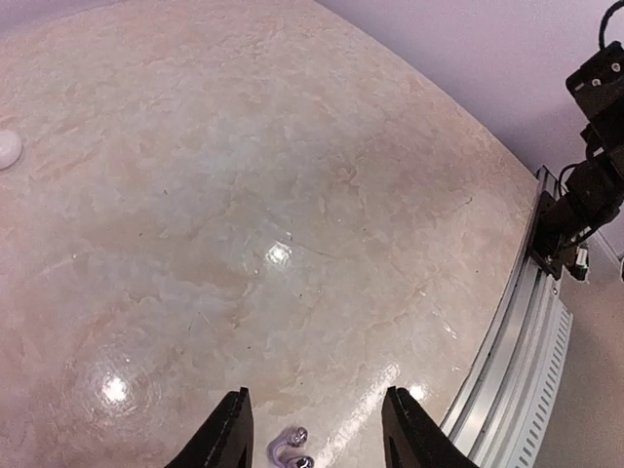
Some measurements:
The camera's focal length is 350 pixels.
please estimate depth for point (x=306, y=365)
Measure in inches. 9.2 in
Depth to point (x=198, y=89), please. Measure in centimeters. 35.2 cm
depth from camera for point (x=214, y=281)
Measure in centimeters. 24.5 cm
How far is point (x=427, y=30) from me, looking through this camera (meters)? 0.611 m
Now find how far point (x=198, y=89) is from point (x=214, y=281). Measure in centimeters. 23.3 cm
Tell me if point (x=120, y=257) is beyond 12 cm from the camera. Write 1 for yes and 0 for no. 1
